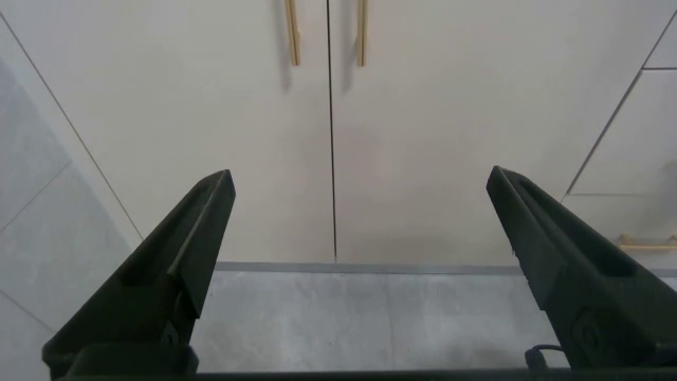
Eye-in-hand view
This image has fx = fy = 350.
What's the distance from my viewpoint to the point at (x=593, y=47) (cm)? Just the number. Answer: 41.7
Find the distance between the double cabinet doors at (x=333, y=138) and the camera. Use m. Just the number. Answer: 0.518
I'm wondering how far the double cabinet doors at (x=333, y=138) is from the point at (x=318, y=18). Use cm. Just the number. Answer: 16.9
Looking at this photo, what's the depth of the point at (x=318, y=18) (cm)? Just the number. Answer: 40.2
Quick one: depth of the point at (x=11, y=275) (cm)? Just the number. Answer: 47.3
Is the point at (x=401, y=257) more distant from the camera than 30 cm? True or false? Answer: True.
